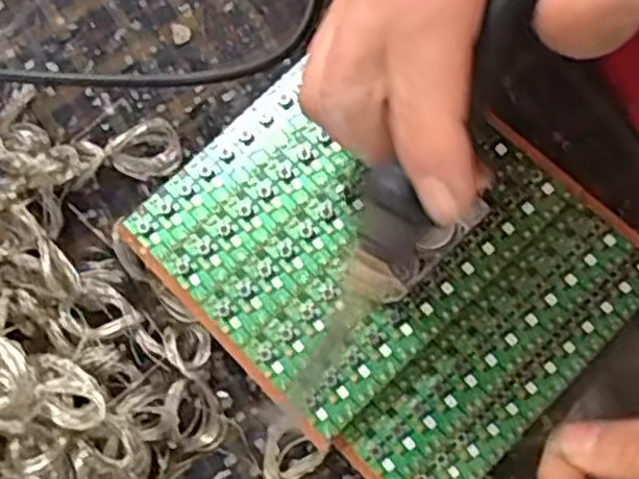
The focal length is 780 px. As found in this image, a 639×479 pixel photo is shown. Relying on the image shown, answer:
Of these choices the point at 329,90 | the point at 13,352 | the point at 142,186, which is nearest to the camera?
the point at 329,90

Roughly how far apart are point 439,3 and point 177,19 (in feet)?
0.571

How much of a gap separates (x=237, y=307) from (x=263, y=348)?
1.7cm

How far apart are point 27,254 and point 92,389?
2.11 inches

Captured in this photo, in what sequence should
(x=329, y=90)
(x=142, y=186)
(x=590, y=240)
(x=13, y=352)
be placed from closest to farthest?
(x=329, y=90) → (x=13, y=352) → (x=590, y=240) → (x=142, y=186)

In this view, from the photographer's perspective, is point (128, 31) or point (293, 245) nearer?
point (293, 245)

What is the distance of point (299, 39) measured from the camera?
31.0 cm

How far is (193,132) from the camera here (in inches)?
12.21

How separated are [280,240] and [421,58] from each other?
0.116m

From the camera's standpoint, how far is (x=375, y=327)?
0.264 metres

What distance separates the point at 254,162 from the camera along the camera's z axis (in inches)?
11.20

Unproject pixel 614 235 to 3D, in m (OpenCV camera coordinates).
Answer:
(0.104, -0.001, 0.274)

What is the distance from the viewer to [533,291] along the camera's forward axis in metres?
0.273

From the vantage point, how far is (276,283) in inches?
10.69

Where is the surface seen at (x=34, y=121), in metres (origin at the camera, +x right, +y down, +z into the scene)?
(-0.116, -0.048, 0.316)

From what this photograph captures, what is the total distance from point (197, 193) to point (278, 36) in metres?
0.080

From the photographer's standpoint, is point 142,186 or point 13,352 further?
point 142,186

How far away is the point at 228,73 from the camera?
29.4cm

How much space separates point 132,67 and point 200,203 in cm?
7.6

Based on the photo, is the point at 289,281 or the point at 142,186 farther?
the point at 142,186

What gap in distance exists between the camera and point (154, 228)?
0.281 meters

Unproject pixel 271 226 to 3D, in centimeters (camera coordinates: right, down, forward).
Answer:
(-1.7, -0.5, 27.8)

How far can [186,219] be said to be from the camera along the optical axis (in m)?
0.281
